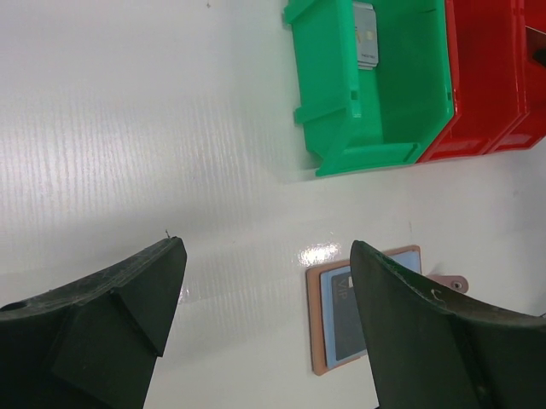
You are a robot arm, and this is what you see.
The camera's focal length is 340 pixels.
How far back from the lens is the dark card at x=344, y=313?
A: 466mm
B: 330mm
B

Tell me which of the point at x=227, y=220 and the green bin at x=375, y=128 sits nearer to the lens.
A: the green bin at x=375, y=128
B: the point at x=227, y=220
B

Between the point at x=197, y=267 and the point at x=67, y=220, which is at greater depth?
A: the point at x=197, y=267
B: the point at x=67, y=220
A

